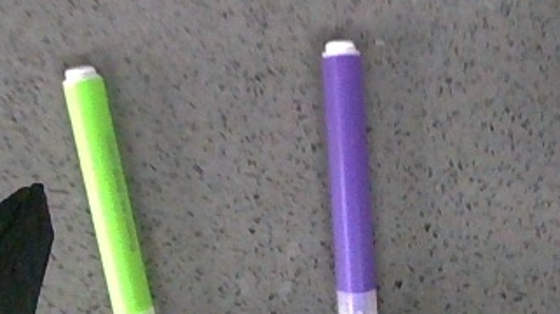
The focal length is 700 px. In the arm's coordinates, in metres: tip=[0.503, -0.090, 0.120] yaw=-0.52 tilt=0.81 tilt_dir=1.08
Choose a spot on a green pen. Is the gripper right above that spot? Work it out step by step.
Green pen: at (84, 89)
Spot straight below the gripper: (288, 252)
Gap right in the image: about -0.080 m
Gap up in the image: about 0.059 m
Image right, in the arm's axes = (cos(yaw), sin(yaw)) = (cos(-0.52), sin(-0.52)) = (0.868, -0.497)
Image up, in the arm's axes = (-sin(yaw), cos(yaw)) = (0.497, 0.868)
Move = gap right * image right + gap up * image up = -0.080 * (0.868, -0.497) + 0.059 * (0.497, 0.868) = (-0.040, 0.091) m
Goal = tip + move = (0.503, -0.090) + (-0.040, 0.091) = (0.463, 0.001) m
Length of the move = sqrt((-0.040)^2 + 0.091^2) = 0.099 m
Lined up (within 0.02 m)? 0.099 >= 0.02, so no
